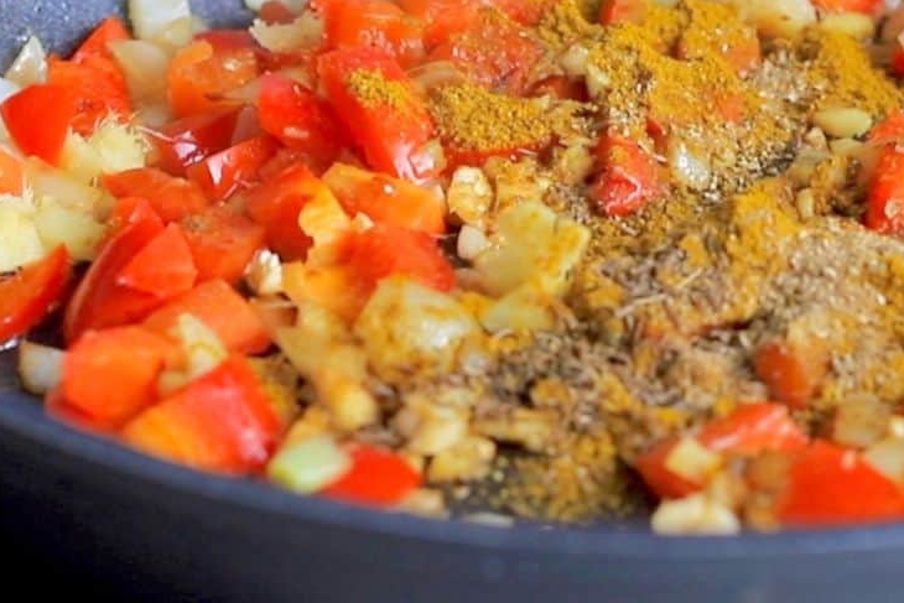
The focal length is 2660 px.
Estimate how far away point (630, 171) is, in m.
0.460
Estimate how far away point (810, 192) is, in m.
0.463
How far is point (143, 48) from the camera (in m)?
0.501
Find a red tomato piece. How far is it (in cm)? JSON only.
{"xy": [212, 422], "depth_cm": 39.9}
